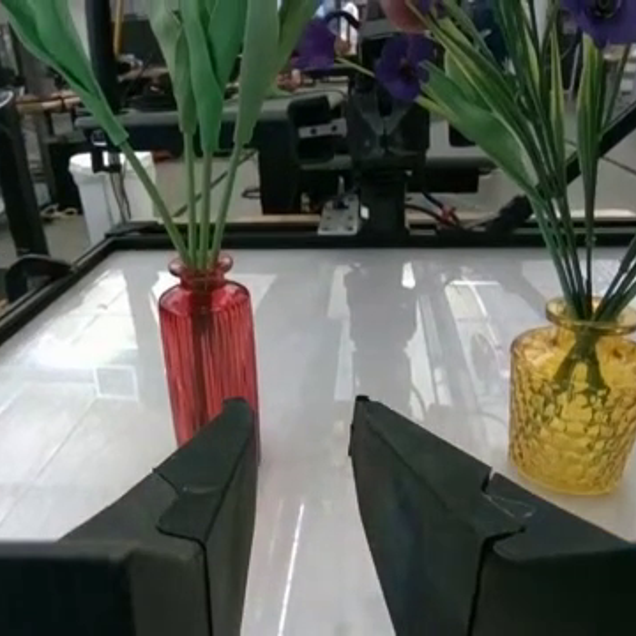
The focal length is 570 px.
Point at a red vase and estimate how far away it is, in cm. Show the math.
Pixel: (204, 306)
Opposite edges: (165, 354), (253, 343)
Span in the image = √((253 − 165)² + (354 − 343)²) = 89 px
Physical span ≈ 5.1 cm
Distance = focal length × physical span ÷ span in the image = 570 × 5.1 ÷ 89 = 32.7 cm
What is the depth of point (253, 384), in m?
0.350
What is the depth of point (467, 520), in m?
0.062
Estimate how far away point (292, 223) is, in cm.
80.8
